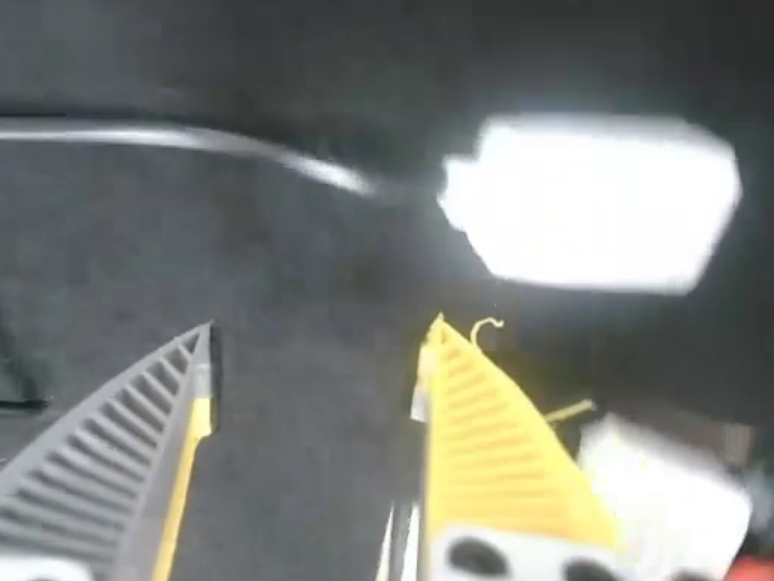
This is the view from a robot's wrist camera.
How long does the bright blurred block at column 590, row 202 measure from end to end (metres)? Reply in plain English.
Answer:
Estimated 0.073 m.
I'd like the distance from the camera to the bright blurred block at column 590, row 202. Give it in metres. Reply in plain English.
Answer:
About 0.162 m.
